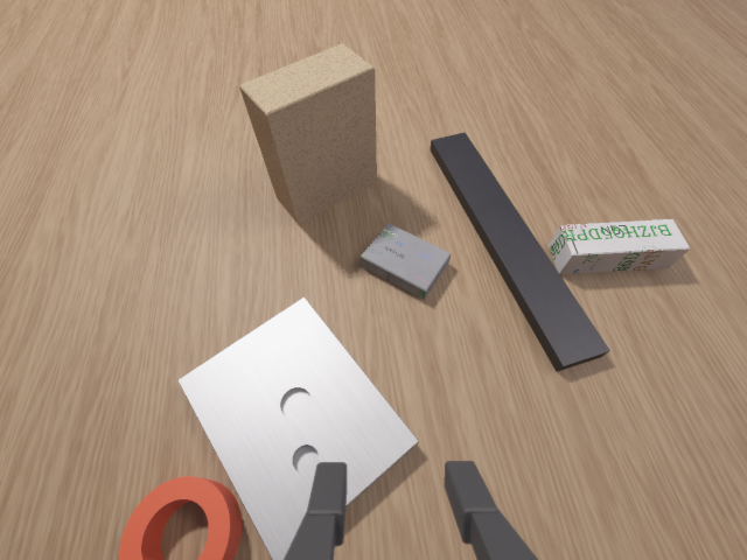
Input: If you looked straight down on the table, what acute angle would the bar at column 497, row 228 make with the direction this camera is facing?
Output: around 15°
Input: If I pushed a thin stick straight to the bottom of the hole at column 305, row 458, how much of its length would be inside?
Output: around 0.5 centimeters
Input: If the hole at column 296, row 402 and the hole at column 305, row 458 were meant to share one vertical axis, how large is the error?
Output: around 3.1 centimeters
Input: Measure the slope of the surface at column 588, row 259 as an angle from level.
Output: around 88°
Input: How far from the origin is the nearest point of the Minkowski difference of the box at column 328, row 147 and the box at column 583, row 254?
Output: around 14.8 centimeters
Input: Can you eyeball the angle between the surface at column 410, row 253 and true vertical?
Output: around 90°
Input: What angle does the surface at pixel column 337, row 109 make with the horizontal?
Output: around 90°
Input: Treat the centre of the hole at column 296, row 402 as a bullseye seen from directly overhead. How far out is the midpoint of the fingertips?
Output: around 7.1 centimeters
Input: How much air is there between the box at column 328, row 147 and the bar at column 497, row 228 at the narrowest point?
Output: around 5.9 centimeters
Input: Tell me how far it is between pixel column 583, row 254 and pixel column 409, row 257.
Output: around 11.8 centimeters
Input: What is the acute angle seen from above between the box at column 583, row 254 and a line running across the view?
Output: around 3°
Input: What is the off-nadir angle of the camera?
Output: around 31°
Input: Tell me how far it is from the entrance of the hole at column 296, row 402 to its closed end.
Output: around 0.4 centimeters
